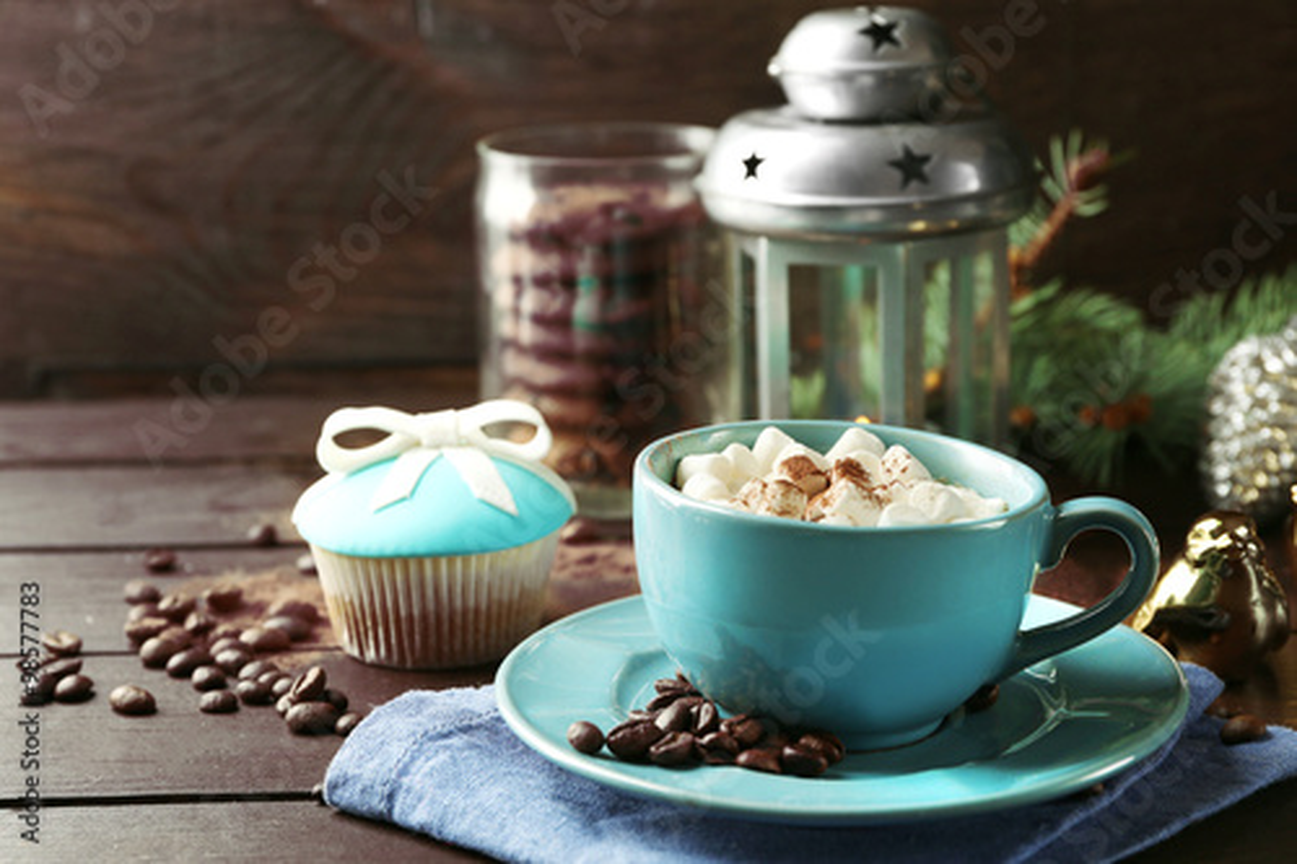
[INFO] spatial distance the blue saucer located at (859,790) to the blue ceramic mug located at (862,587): 44 millimeters
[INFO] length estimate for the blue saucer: 151 millimeters
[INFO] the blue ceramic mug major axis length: 113 millimeters
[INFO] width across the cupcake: 73 millimeters
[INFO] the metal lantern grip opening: 87 millimeters
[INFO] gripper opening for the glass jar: 72 millimeters
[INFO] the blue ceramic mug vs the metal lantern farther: the metal lantern
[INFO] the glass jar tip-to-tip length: 119 millimeters
